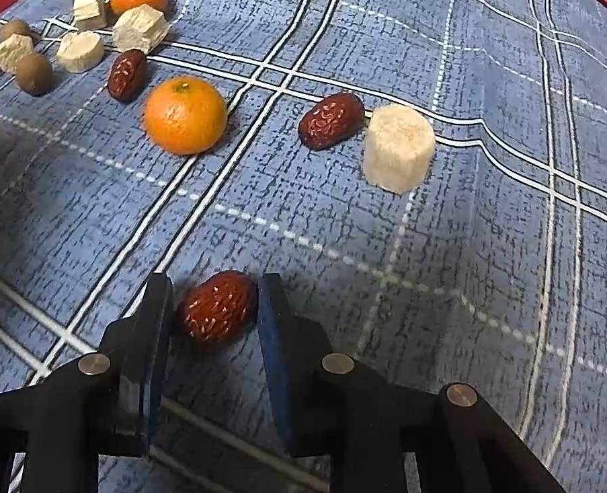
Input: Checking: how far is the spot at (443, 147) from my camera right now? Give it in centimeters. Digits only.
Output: 17.1
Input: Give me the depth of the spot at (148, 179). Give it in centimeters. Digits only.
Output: 15.5
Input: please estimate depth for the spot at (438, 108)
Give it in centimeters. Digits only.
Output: 18.4
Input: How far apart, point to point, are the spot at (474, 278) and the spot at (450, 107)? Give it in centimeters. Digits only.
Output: 8.8
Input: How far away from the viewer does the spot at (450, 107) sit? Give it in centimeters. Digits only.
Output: 18.5
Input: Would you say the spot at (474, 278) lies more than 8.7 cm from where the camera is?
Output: yes
